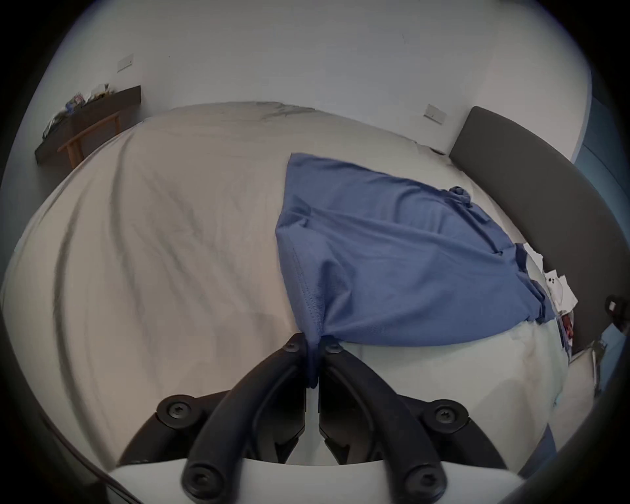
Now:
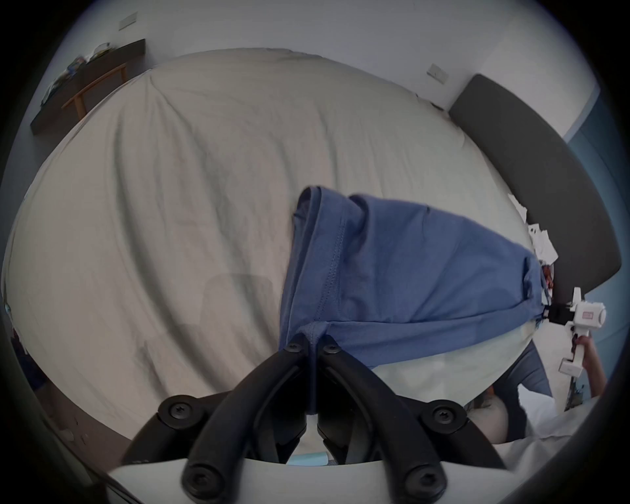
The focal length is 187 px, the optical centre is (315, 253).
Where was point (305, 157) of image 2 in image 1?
[245, 343]
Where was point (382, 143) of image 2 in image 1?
[380, 261]
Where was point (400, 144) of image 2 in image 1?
[406, 248]
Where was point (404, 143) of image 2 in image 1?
[411, 242]
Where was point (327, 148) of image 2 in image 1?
[286, 309]
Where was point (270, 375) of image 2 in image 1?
on the gripper
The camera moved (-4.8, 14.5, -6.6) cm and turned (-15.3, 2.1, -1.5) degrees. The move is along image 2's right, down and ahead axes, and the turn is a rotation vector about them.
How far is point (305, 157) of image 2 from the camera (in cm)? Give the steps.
In image 1: (245, 343)
Lens distortion: too large to triangulate
Depth ≈ 20.3 cm
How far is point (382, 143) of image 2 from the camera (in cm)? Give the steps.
In image 1: (380, 261)
Lens distortion: too large to triangulate
Depth ≈ 27.5 cm
